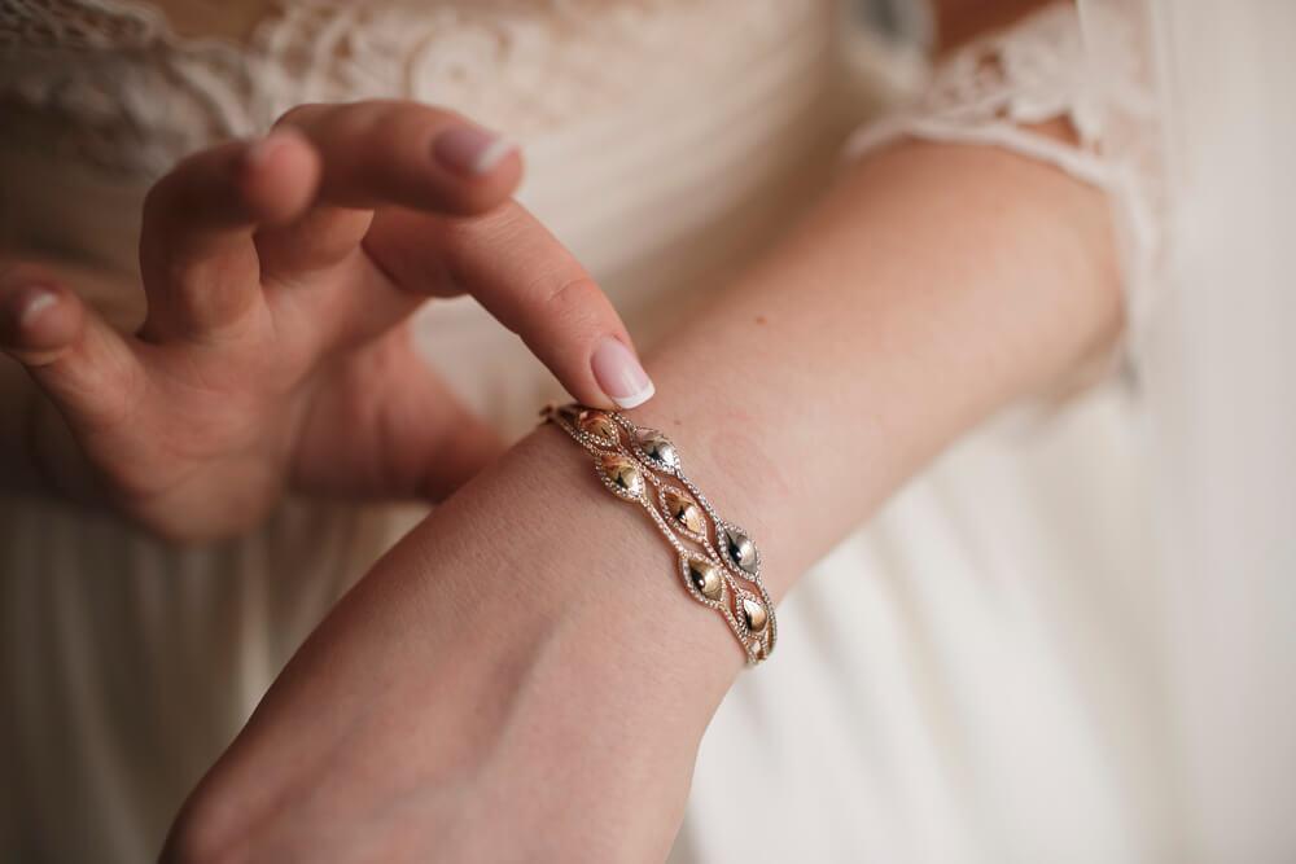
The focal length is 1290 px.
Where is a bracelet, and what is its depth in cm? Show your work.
Pixel: (678, 520)
Edges: (582, 406), (776, 639)
Apparent span = sqrt((776 - 582)^2 + (639 - 406)^2) = 303 px
Actual span ≈ 5.4 cm
Depth = focal length * actual span / apparent span = 1290 * 5.4 / 303 = 23.0 cm
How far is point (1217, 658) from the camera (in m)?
0.308
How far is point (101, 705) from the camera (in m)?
0.305
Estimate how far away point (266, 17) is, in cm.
28.5
